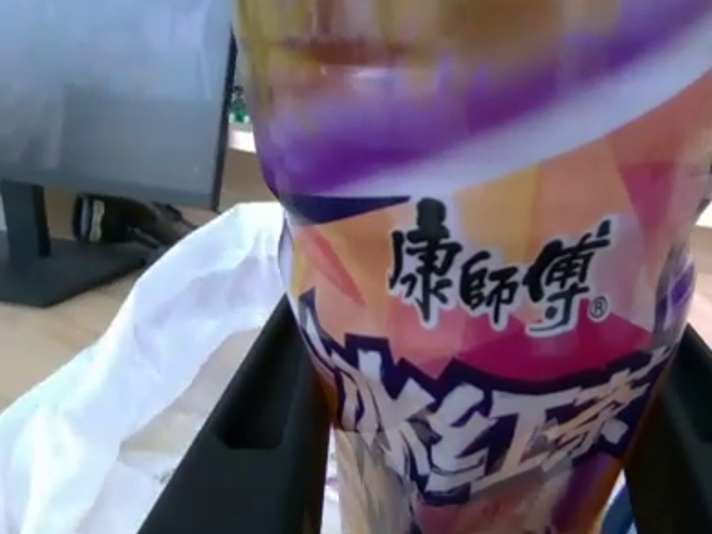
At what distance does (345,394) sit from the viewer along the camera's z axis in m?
0.086

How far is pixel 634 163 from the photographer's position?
0.193ft

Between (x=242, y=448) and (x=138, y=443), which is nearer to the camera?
(x=242, y=448)

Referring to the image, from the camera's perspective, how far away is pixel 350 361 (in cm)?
8.0

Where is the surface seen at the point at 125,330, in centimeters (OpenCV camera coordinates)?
(-13.2, 3.7, 36.3)

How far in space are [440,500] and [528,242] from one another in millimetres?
44

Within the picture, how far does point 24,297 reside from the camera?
0.618 meters

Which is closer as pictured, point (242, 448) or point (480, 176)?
point (480, 176)

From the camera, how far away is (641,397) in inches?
3.15

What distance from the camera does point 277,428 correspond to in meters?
0.090

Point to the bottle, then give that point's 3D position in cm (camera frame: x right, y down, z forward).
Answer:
(502, 328), at (1.7, 0.7, 6.8)

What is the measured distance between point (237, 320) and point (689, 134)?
44.2cm

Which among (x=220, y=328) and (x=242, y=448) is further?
(x=220, y=328)

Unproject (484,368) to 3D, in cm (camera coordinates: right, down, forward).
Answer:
(1.5, 1.2, 7.1)

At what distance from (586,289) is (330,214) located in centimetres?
3.0

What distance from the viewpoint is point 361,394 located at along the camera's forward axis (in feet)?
0.270

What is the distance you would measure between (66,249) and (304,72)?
30.78 inches

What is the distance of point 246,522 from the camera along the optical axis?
7.0 cm
